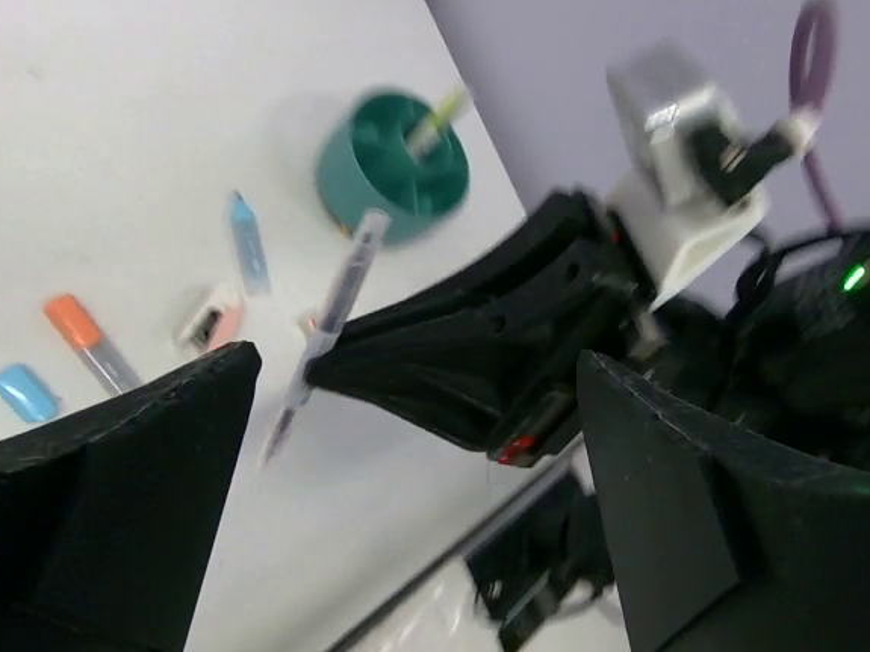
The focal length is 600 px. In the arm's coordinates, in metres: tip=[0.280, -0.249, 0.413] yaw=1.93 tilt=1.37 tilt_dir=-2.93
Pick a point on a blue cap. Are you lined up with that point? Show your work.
Blue cap: at (15, 383)
Spot straight below the gripper: (107, 496)
Error right in the picture ~ -0.079 m
Error up in the picture ~ 0.069 m
Picture right, in the arm's axes = (cos(yaw), sin(yaw)) = (cos(1.93), sin(1.93)) = (-0.352, 0.936)
Picture up, in the arm's axes = (-sin(yaw), cos(yaw)) = (-0.936, -0.352)
Move = error right * picture right + error up * picture up = -0.079 * (-0.352, 0.936) + 0.069 * (-0.936, -0.352) = (-0.037, -0.098) m
Goal = tip + move = (0.280, -0.249) + (-0.037, -0.098) = (0.243, -0.347) m
Length of the move = sqrt((-0.037)**2 + (-0.098)**2) = 0.105 m
Lined up (within 0.02 m)? 0.105 >= 0.02, so no
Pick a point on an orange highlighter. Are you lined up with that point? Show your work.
Orange highlighter: at (65, 312)
Spot straight below the gripper: (107, 496)
Error right in the picture ~ -0.062 m
Error up in the picture ~ 0.127 m
Picture right, in the arm's axes = (cos(yaw), sin(yaw)) = (cos(1.93), sin(1.93)) = (-0.352, 0.936)
Picture up, in the arm's axes = (-sin(yaw), cos(yaw)) = (-0.936, -0.352)
Move = error right * picture right + error up * picture up = -0.062 * (-0.352, 0.936) + 0.127 * (-0.936, -0.352) = (-0.097, -0.103) m
Goal = tip + move = (0.280, -0.249) + (-0.097, -0.103) = (0.183, -0.352) m
Length of the move = sqrt((-0.097)**2 + (-0.103)**2) = 0.141 m
Lined up (within 0.02 m)? 0.141 >= 0.02, so no
